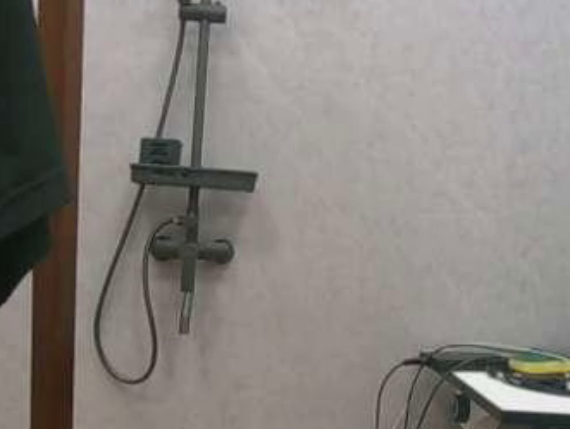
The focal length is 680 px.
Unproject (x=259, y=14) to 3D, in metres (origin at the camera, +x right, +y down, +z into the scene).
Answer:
(-0.063, -0.459, 1.642)

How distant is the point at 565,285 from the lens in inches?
66.81

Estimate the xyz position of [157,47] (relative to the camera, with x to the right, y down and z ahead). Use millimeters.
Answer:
(-299, -386, 1622)

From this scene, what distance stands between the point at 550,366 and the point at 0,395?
1.257 meters

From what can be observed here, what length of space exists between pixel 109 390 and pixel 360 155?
83.4cm

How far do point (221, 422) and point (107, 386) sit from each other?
0.967 ft

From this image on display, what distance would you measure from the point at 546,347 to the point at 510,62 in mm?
694

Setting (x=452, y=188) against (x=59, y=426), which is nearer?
(x=59, y=426)

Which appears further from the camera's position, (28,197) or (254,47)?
(254,47)

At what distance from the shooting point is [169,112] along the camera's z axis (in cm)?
162.1

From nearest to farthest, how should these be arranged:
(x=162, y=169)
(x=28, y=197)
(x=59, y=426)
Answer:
(x=28, y=197)
(x=59, y=426)
(x=162, y=169)

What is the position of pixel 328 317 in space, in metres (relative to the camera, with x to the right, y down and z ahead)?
(0.104, 0.254, 1.652)

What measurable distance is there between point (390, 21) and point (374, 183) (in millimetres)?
376

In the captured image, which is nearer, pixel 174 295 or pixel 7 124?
pixel 7 124

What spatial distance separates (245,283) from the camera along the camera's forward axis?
163.7cm

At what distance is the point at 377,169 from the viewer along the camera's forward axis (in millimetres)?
1663

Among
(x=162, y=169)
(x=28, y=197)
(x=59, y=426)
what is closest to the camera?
(x=28, y=197)

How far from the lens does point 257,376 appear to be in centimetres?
163.9

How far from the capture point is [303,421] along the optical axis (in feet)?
5.406

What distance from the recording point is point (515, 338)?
5.547ft

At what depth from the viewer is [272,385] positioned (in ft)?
5.387

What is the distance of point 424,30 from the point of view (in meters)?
1.670

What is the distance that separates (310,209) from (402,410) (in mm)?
548
